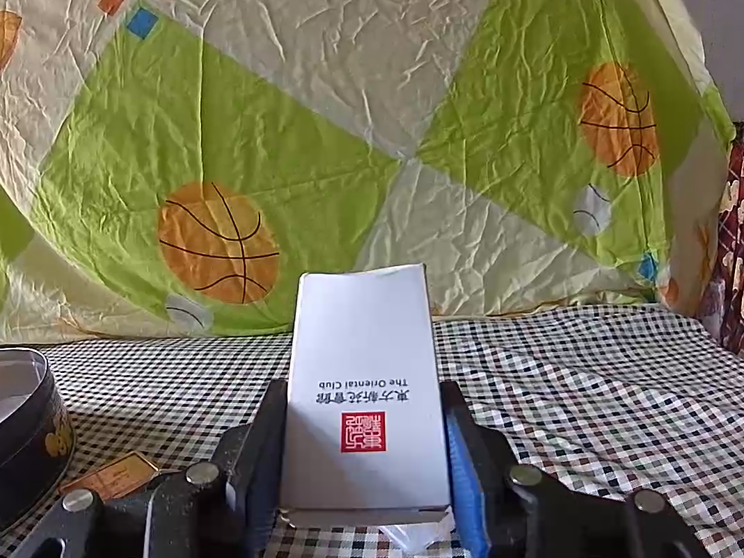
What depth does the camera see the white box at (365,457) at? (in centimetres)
Roughly 9.6 cm from the viewpoint.
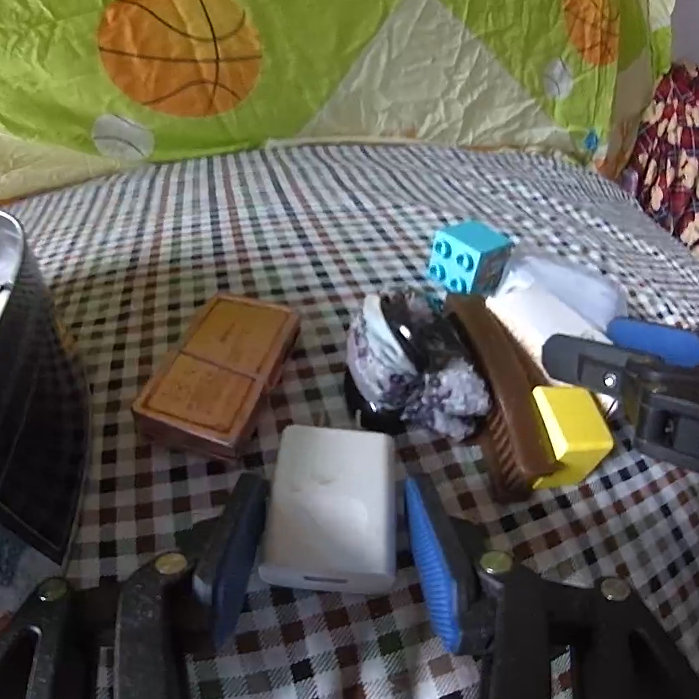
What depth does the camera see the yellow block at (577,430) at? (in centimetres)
Roughly 12.2 cm from the viewpoint.
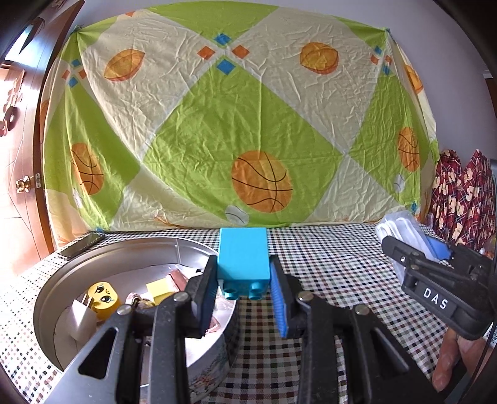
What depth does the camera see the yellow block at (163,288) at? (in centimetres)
Roughly 17.5 cm from the viewpoint.
